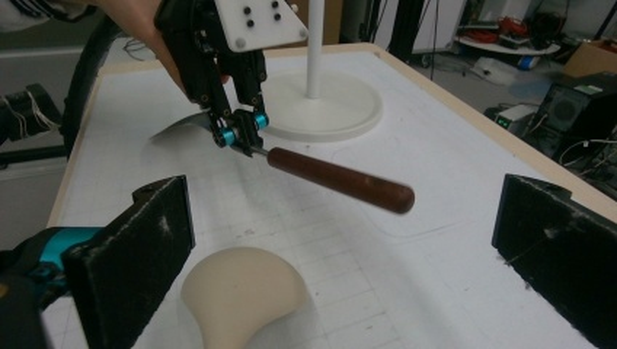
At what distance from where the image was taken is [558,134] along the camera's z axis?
1.36 m

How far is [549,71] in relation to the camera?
2.40m

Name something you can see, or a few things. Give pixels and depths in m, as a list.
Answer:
- held handle (338,178): 0.199 m

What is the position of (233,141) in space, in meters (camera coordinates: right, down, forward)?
(-0.066, -0.028, 0.277)

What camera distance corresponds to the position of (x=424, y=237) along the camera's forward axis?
0.29m

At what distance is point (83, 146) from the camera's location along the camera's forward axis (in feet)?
1.23

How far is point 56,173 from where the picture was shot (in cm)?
123.0

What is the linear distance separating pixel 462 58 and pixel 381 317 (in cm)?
278.2

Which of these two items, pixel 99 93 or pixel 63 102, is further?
pixel 63 102

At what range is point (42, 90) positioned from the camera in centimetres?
145.3

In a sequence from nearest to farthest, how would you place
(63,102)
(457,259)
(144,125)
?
(457,259), (144,125), (63,102)

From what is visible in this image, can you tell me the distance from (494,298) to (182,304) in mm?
238

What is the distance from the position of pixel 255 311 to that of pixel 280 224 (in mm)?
118

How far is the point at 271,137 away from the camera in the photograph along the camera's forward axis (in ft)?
1.33

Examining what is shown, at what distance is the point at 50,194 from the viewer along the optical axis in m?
1.15

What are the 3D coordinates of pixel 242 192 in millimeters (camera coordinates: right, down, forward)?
(-68, 20, 324)

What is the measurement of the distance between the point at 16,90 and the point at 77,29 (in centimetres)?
67.3
